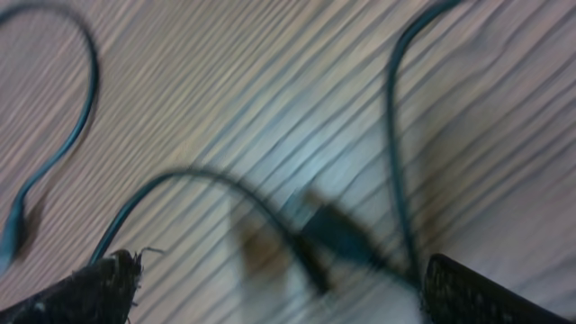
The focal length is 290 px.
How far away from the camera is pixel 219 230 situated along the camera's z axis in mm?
146

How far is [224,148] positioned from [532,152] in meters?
0.129

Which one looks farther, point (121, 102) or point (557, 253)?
point (121, 102)

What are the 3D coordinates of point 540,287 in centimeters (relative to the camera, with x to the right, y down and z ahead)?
(9.4, 4.7, 10.7)

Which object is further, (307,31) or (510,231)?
(307,31)

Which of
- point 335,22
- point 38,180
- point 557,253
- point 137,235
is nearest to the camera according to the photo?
point 557,253

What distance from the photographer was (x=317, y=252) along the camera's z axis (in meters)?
0.131

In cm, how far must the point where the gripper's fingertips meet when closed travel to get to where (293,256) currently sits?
4.1

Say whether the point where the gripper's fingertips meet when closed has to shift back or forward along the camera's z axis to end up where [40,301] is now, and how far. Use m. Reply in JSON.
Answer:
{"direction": "back", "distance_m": 0.033}

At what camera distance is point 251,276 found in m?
0.140

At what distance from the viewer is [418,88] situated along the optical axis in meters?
0.121

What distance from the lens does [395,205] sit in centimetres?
12.2

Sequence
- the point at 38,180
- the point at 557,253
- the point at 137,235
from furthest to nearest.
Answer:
the point at 38,180 > the point at 137,235 > the point at 557,253

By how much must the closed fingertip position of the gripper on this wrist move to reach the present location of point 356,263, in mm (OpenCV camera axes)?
(31, 10, 31)

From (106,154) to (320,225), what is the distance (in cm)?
13.1

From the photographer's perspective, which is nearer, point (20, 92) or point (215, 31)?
point (215, 31)

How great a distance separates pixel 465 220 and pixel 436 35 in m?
0.076

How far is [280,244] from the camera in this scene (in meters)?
0.137

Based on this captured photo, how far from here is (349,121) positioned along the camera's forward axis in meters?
0.129

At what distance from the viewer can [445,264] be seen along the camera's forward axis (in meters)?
0.084

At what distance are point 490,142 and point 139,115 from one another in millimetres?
171

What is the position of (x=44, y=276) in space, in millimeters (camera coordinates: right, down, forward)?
(-150, 72, 181)

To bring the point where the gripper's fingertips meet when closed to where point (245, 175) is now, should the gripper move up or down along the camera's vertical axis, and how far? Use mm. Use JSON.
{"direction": "up", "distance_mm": 27}

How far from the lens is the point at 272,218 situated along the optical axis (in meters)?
0.138

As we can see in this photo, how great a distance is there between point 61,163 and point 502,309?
0.222 meters

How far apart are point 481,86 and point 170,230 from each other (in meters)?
0.159

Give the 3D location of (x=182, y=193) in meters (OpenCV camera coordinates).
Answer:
(-0.054, 0.017, 0.153)
